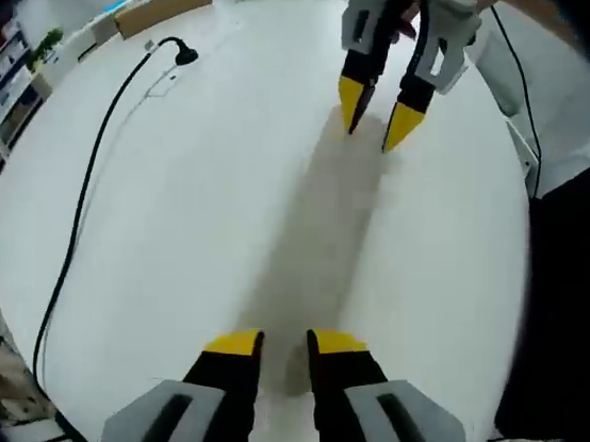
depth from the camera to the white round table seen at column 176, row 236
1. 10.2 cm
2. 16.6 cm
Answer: 2. 16.6 cm
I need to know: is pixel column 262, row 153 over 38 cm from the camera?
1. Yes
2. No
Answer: 2. No
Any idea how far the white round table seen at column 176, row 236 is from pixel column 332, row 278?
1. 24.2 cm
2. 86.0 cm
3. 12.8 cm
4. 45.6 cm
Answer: 3. 12.8 cm
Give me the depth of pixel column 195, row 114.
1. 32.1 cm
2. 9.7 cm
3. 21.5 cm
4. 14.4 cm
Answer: 3. 21.5 cm
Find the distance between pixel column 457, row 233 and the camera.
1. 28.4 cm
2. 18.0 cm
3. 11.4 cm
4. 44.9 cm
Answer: 2. 18.0 cm
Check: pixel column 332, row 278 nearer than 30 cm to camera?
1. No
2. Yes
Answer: 2. Yes
